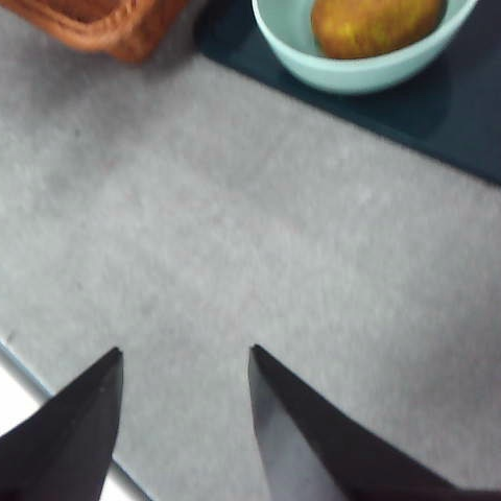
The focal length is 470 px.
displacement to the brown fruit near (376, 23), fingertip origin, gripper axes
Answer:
right: 0.107 m, up: 0.094 m, forward: 0.187 m
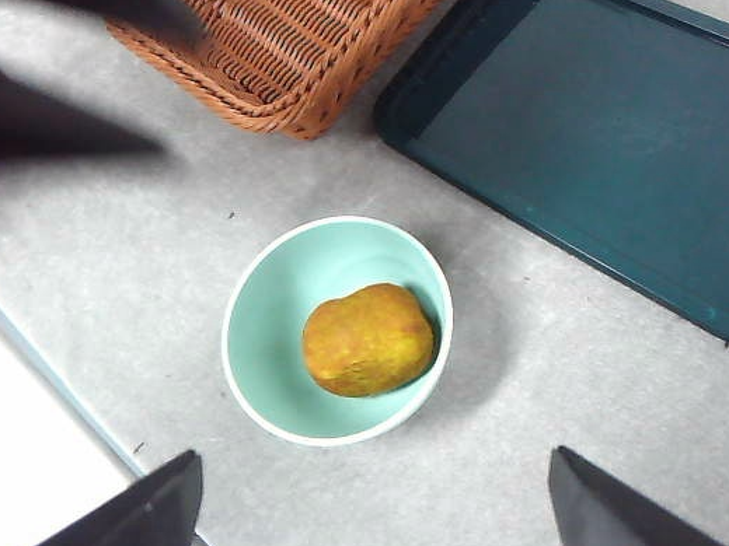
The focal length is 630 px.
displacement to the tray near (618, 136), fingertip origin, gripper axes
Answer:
right: 0.138 m, up: 0.038 m, forward: 0.270 m
